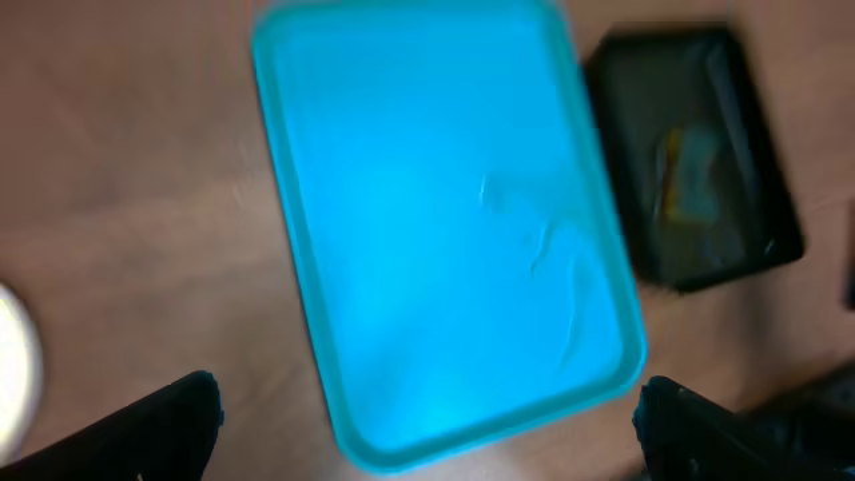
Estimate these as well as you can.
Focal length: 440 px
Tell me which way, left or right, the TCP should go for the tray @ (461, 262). right
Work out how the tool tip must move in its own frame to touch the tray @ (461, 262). right by 3.0 cm, down by 12.0 cm, forward by 27.9 cm
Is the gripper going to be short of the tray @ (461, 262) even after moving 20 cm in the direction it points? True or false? true
